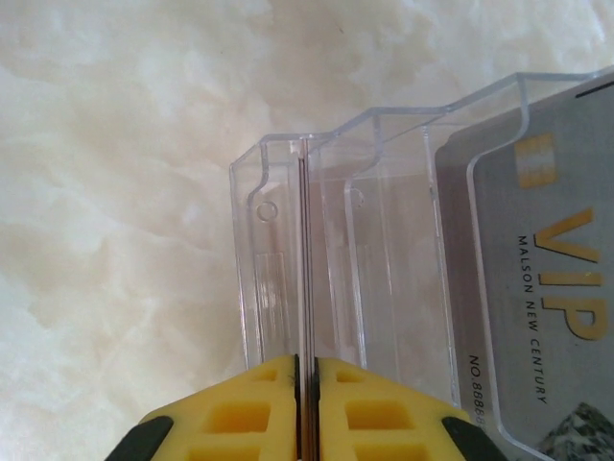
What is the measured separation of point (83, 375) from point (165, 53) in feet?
0.363

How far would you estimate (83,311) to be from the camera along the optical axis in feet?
0.387

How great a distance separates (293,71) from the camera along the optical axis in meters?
0.147

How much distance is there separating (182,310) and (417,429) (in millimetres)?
90

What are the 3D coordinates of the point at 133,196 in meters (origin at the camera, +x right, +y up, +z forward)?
(-0.058, 0.013, 0.125)

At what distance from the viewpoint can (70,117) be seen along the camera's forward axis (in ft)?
0.398

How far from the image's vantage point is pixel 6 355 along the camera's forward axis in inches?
4.36

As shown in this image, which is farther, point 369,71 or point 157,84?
point 369,71

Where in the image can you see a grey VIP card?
(537, 269)

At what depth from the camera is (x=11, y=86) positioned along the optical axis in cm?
11.7

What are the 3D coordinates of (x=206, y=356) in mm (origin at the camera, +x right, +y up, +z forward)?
(-34, -42, 129)

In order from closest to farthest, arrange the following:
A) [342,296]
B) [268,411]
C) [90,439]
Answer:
[268,411] → [90,439] → [342,296]

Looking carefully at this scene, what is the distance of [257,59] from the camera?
0.143 m

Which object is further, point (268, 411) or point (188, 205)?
point (188, 205)

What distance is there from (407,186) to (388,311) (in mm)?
52

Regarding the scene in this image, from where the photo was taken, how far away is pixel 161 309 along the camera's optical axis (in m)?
0.125

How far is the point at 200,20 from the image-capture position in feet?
0.449

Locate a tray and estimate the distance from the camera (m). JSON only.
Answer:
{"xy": [393, 240], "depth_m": 0.155}

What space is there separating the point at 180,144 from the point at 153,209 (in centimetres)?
2.5
